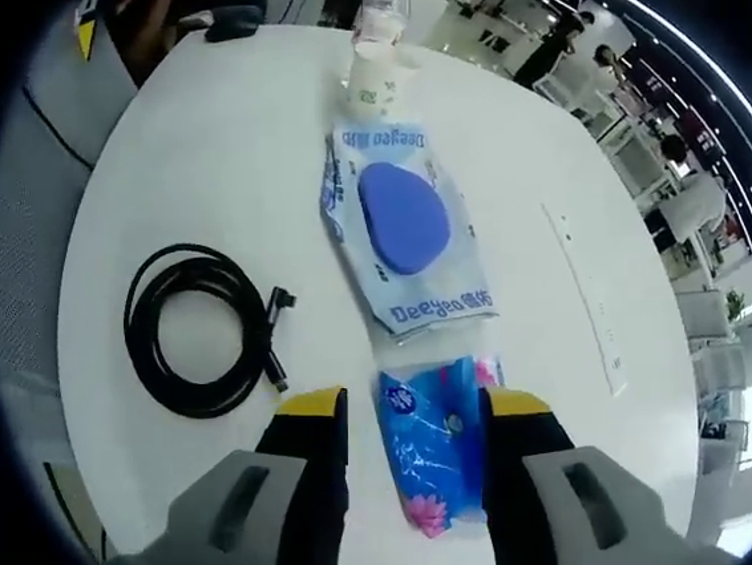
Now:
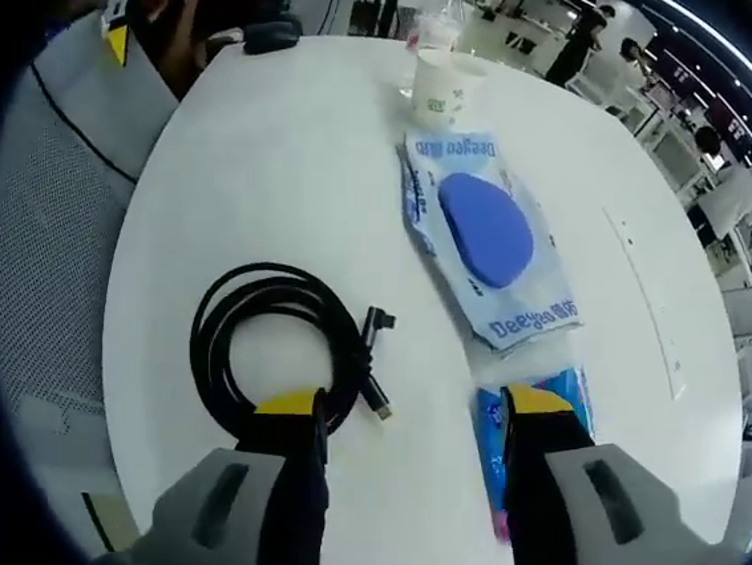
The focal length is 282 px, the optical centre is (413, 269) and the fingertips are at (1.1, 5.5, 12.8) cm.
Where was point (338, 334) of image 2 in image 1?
[248, 312]
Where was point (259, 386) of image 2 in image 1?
[183, 360]
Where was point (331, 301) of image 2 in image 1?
[243, 281]
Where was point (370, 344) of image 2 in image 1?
[272, 322]
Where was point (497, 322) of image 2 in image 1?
[399, 307]
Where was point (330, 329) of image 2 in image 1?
[241, 307]
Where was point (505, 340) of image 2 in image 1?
[404, 325]
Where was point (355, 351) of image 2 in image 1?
[259, 328]
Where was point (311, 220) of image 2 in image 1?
[235, 205]
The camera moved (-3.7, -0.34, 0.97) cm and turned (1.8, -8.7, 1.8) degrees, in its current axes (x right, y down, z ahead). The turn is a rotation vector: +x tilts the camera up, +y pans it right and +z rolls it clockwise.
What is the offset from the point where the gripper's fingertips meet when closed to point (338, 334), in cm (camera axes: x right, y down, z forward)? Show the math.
Same point in image 1: (248, 312)
Lens distortion: too large to triangulate
Depth ≈ 15.8 cm
Right of the camera ≈ -4.4 cm
Down from the camera ≈ 3.8 cm
From the fingertips = (right, down, depth) - fingertips = (-4.4, 3.8, 15.8) - (1.1, 5.5, 12.8) = (-5.5, -1.7, 3.0) cm
If I closed now, would that point be between the fingertips? no
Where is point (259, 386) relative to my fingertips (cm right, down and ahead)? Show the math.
Same point in image 1: (183, 360)
Lens distortion: too large to triangulate
Depth ≈ 14.0 cm
Right of the camera ≈ -9.2 cm
Down from the camera ≈ 7.0 cm
From the fingertips = (right, down, depth) - fingertips = (-9.2, 7.0, 14.0) - (1.1, 5.5, 12.8) = (-10.3, 1.5, 1.2) cm
If I closed now, would that point be between the fingertips? no
